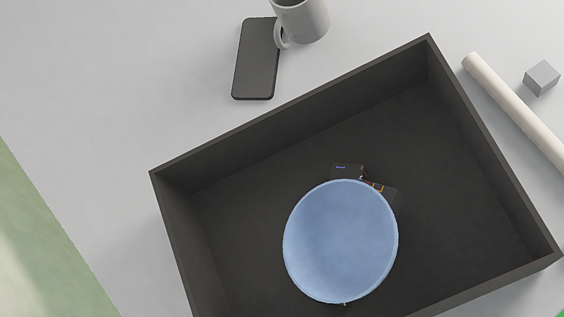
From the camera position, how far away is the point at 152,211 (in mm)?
841

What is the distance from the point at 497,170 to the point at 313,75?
1.042ft

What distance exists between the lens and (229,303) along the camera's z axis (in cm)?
76.2

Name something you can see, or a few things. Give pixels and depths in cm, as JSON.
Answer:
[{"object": "bowl", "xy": [340, 241], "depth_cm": 66.4}, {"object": "mug", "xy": [300, 21], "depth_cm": 79.7}, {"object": "phone", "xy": [256, 60], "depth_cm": 86.3}, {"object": "cube", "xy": [541, 78], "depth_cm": 71.3}]

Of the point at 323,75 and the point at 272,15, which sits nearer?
the point at 323,75

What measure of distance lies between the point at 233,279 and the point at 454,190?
0.325m

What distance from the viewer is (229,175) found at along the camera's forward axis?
0.820m

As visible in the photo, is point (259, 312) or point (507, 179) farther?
point (259, 312)

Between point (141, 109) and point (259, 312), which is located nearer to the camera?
point (259, 312)

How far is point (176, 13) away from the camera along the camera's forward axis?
94.5 cm

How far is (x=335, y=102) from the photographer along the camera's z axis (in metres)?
0.737

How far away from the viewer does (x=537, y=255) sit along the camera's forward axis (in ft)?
2.104

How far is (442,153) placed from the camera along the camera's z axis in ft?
2.448

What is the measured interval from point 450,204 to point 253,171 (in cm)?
28.1

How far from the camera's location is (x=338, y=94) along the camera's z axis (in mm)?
720

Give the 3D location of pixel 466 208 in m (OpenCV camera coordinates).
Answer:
(0.240, 0.065, 0.716)

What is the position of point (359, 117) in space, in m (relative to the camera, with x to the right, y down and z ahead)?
(0.112, -0.060, 0.794)

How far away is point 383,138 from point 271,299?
27.3 cm
